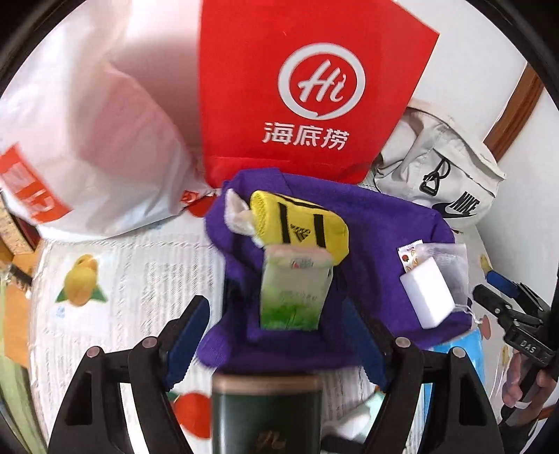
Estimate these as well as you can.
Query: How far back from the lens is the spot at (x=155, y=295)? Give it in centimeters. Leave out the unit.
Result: 18.8
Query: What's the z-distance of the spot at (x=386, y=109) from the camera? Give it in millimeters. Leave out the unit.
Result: 182
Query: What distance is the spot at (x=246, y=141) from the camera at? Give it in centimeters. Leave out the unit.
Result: 21.1
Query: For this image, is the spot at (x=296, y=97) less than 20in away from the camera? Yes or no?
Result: Yes.
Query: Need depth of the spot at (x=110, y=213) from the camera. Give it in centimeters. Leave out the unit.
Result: 15.6
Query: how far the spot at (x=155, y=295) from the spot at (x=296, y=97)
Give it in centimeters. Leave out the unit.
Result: 23.7
